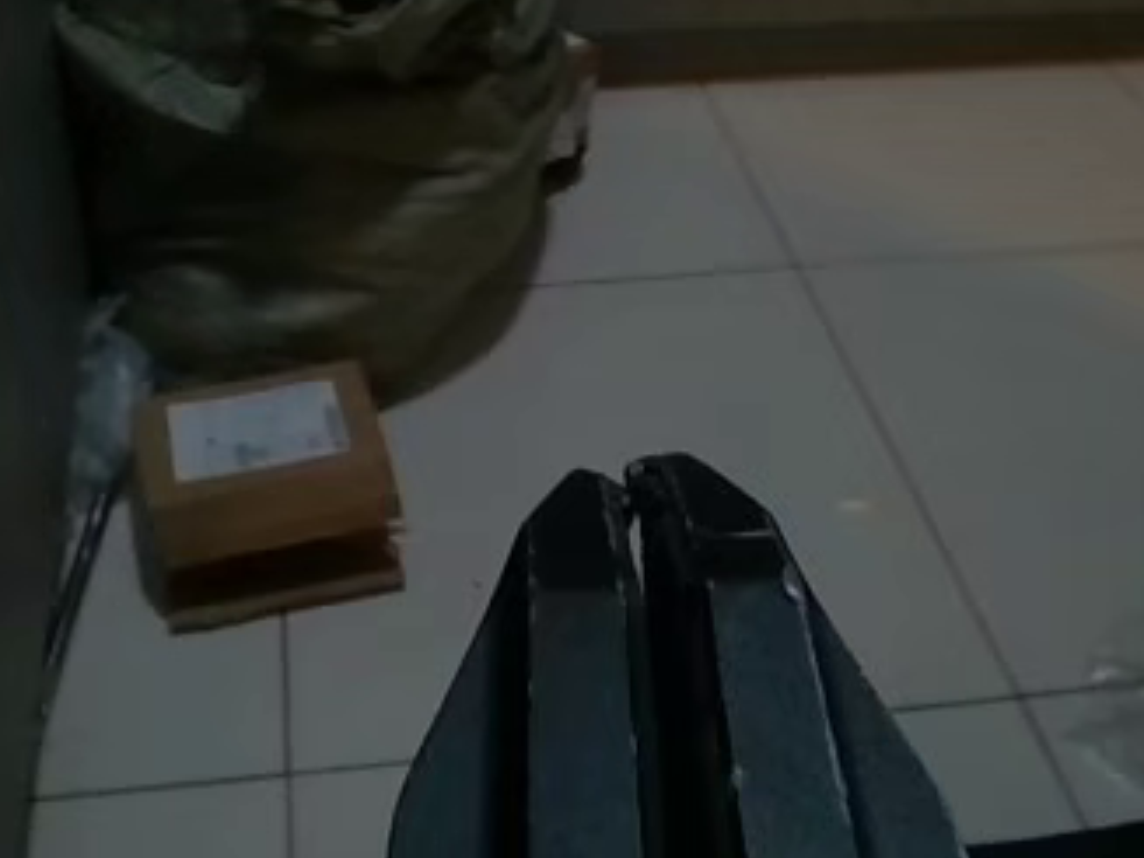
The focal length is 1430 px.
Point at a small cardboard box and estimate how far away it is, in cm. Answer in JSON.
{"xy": [260, 481], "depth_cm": 113.6}
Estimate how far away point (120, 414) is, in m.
1.25
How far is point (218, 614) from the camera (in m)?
1.16
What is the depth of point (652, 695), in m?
0.08
